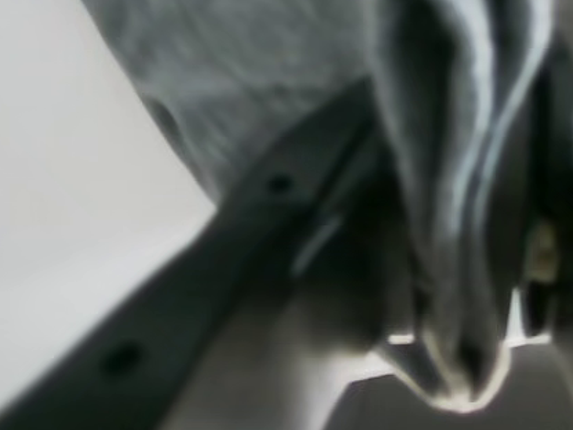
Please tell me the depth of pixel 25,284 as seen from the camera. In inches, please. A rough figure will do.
about 11 in
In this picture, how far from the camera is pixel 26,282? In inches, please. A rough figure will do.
about 11 in
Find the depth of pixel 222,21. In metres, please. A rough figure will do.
about 0.19 m
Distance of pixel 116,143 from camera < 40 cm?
yep
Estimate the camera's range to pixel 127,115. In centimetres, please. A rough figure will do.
about 23 cm
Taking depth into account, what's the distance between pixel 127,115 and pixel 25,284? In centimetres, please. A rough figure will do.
about 7 cm
